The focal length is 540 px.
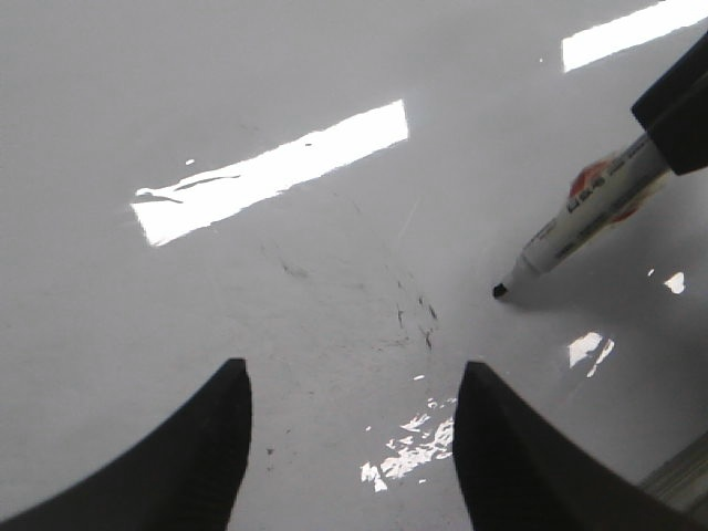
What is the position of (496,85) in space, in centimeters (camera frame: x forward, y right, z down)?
(29.2, 7.5, -8.4)

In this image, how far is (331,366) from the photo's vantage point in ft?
0.74

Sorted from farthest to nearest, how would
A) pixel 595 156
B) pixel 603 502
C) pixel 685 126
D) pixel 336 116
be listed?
1. pixel 595 156
2. pixel 336 116
3. pixel 685 126
4. pixel 603 502

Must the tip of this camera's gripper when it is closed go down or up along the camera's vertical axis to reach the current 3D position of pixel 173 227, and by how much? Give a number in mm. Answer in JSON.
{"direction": "up", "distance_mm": 40}

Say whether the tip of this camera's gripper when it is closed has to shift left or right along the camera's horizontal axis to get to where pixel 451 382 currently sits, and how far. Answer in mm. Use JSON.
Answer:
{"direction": "right", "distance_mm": 42}

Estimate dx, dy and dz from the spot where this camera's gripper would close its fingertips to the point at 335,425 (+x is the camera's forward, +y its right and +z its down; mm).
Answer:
(101, -7, 39)

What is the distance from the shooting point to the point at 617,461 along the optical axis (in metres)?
0.24

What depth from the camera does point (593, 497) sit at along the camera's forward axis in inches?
2.71

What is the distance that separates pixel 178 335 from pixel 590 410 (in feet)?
0.59

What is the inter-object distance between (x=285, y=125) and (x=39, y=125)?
102 millimetres

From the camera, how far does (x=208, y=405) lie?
0.297 ft

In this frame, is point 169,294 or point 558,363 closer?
point 169,294

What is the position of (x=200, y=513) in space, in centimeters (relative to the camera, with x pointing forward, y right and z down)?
(8.0, -2.2, 3.9)

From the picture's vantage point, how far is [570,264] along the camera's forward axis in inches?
10.50

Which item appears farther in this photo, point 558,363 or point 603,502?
point 558,363

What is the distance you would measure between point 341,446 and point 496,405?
0.14 meters

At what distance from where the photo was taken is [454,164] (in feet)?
0.89

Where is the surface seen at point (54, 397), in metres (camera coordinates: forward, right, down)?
(0.200, -0.109, 0.056)

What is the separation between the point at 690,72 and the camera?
0.635 ft

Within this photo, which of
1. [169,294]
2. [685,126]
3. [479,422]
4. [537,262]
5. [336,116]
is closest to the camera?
[479,422]

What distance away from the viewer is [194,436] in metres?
0.08

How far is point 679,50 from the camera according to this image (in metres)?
0.34

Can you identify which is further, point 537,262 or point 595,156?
point 595,156

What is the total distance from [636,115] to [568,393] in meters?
0.12

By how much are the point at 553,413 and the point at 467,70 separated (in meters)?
0.18

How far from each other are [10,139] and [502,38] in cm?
24.6

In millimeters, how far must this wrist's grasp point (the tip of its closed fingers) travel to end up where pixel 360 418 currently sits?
111
